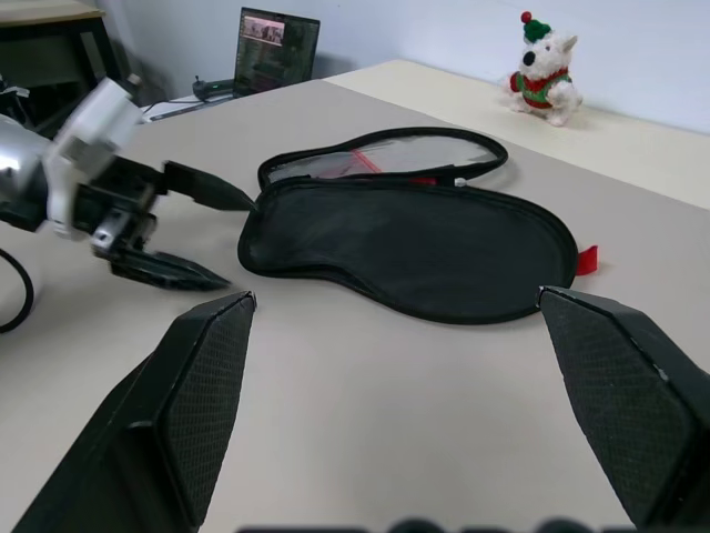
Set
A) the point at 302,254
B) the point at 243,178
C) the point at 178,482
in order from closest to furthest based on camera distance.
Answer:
the point at 178,482 → the point at 302,254 → the point at 243,178

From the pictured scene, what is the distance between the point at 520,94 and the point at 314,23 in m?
0.588

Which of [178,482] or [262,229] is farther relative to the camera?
[262,229]

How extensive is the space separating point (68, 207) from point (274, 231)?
0.522 feet

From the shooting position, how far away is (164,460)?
6.1 cm

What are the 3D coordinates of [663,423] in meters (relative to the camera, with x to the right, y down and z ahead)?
(0.046, 0.023, 0.063)

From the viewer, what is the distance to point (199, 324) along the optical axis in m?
0.077

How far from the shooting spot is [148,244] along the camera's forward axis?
0.386 metres

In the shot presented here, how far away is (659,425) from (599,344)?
0.059 ft

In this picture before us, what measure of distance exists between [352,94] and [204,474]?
70.2cm

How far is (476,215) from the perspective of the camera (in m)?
0.397

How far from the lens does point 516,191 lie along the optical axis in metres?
0.456

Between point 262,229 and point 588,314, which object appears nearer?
point 588,314

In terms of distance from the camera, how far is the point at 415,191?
0.431 m

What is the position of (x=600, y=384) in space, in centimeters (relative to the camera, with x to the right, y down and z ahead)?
(4.6, 2.2, 7.9)

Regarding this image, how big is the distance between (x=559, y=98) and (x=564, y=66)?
0.133 ft

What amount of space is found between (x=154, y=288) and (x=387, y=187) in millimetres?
234

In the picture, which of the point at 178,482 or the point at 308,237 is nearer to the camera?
the point at 178,482

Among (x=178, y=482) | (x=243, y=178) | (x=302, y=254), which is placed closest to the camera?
(x=178, y=482)

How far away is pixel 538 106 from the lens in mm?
613

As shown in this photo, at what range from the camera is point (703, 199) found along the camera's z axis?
43.1 cm

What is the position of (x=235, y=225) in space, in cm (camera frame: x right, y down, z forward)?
(-10.7, -3.7, 41.1)

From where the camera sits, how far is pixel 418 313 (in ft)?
1.020
